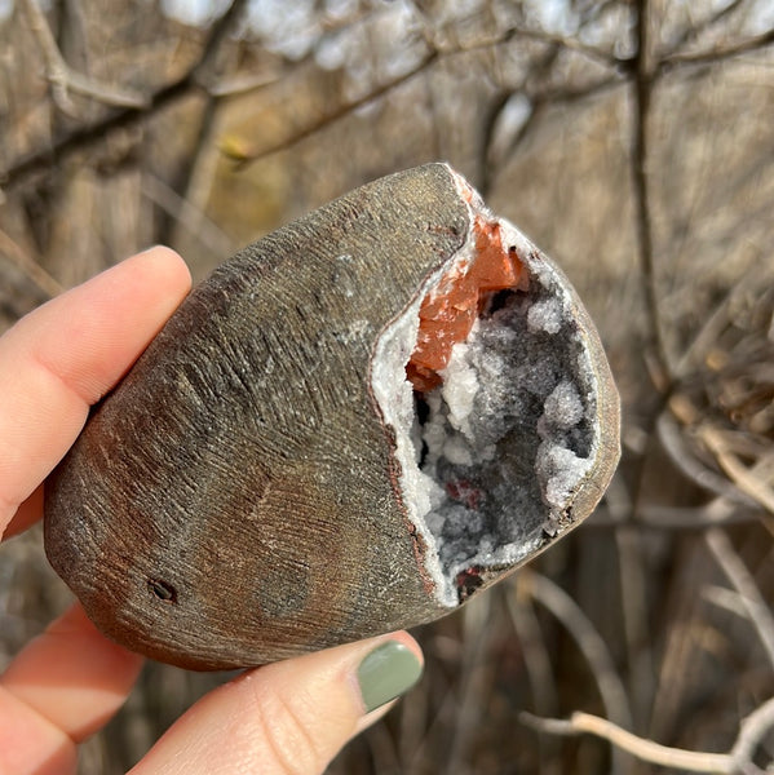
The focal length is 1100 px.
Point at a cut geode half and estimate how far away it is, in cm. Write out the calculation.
Location: (340, 435)
Opposite edges: (76, 594), (573, 292)
Apparent size = sqrt((573 - 76)^2 + (594 - 292)^2) = 582 px
Physical size ≈ 7.8 cm
Depth = focal length * physical size / apparent size = 1100 * 7.8 / 582 = 14.7 cm
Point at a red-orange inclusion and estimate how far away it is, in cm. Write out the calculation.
Location: (460, 304)
Opposite edges: (411, 381), (499, 225)
Apparent size = sqrt((499 - 411)^2 + (381 - 225)^2) = 179 px
Physical size ≈ 2.4 cm
Depth = focal length * physical size / apparent size = 1100 * 2.4 / 179 = 14.7 cm
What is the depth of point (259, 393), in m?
0.141
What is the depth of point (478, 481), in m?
0.161
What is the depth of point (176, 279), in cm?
16.8
